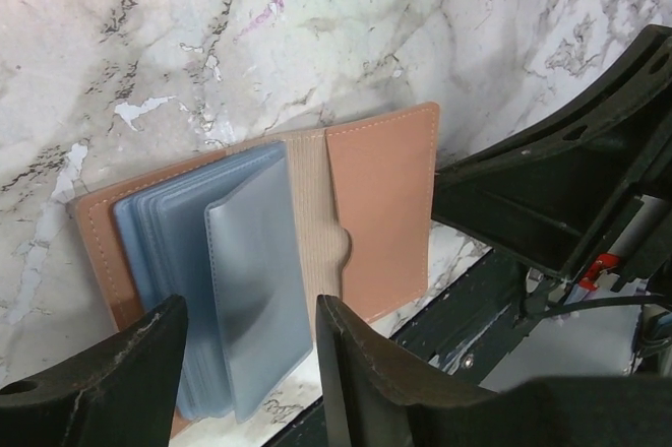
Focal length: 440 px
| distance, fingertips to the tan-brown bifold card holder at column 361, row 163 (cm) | 7.6 |
